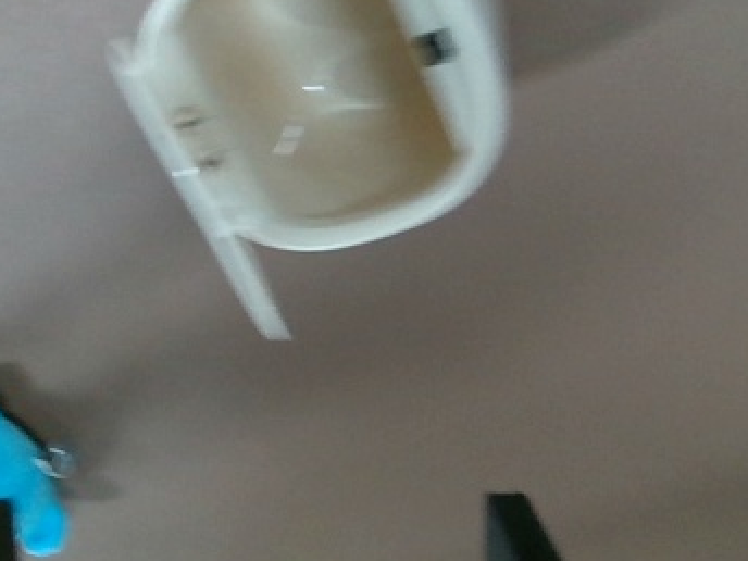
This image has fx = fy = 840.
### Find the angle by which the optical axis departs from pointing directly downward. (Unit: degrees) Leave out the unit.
35

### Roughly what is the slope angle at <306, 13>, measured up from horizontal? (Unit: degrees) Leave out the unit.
7

